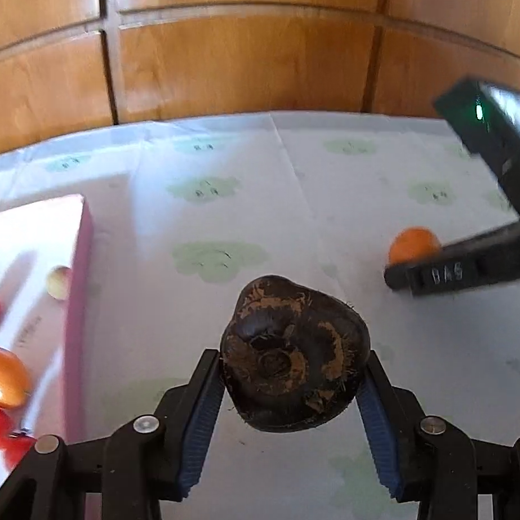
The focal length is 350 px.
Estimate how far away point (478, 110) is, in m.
0.13
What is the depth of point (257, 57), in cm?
42.5
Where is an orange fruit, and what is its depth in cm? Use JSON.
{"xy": [414, 243], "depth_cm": 24.2}
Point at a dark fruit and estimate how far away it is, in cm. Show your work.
Location: (295, 347)
Edge pixels: (223, 334), (357, 387)
Apparent size = sqrt((357 - 223)^2 + (387 - 334)^2) = 144 px
Physical size ≈ 4.5 cm
Distance = focal length * physical size / apparent size = 350 * 4.5 / 144 = 10.9 cm
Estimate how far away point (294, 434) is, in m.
0.17
